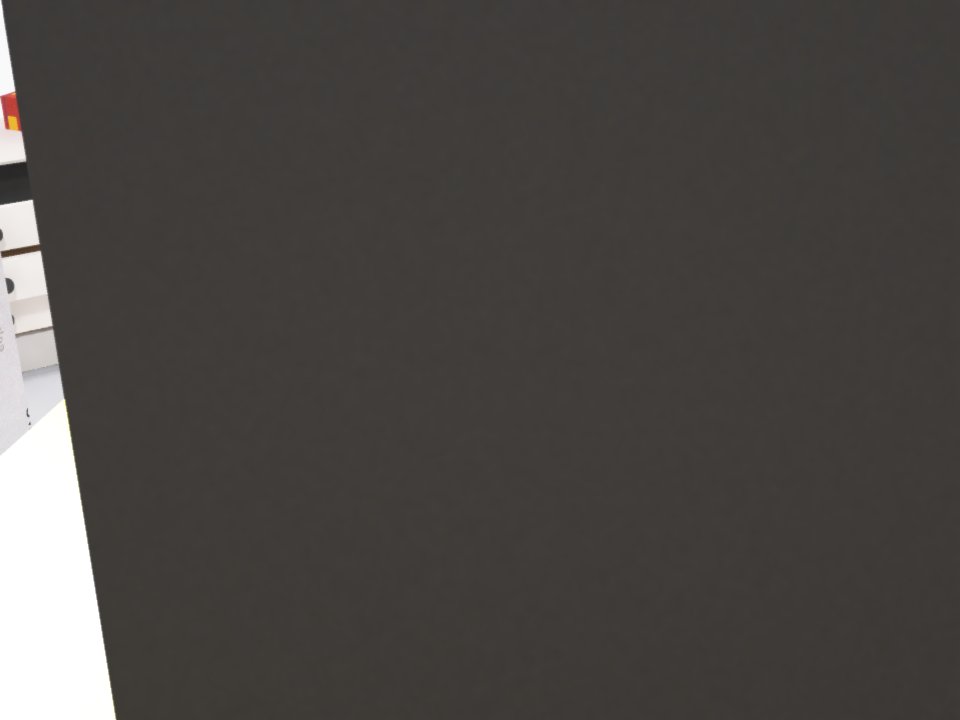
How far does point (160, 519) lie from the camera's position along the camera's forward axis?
0.738 ft

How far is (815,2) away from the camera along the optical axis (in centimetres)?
15.9

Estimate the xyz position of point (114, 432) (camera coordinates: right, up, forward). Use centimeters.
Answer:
(-6.8, -1.3, 21.8)

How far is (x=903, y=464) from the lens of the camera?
0.609 feet

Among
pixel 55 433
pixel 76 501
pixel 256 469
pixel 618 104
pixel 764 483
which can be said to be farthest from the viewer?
pixel 55 433

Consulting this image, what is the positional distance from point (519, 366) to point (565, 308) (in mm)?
13

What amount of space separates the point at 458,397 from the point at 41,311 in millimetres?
2039

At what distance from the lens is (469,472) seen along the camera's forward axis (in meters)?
0.20

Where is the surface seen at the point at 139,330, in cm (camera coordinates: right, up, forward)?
(-6.0, 0.5, 20.7)

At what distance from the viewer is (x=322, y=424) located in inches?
8.15

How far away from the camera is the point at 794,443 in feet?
0.62

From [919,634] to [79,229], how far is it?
15.8 centimetres

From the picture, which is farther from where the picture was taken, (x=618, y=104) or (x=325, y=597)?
(x=325, y=597)

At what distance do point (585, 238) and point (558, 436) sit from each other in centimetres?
3.6

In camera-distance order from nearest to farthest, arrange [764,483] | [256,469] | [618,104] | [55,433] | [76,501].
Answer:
1. [618,104]
2. [764,483]
3. [256,469]
4. [76,501]
5. [55,433]

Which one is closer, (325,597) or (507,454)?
(507,454)

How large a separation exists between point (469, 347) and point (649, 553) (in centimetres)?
4.8

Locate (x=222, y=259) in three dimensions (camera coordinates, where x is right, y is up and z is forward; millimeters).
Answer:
(-43, 17, 197)

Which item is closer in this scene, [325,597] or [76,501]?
[325,597]

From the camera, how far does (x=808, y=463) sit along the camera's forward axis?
0.19 meters

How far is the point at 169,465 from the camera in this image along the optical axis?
0.717 ft

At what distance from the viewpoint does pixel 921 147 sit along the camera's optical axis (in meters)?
0.16

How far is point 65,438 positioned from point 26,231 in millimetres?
1716
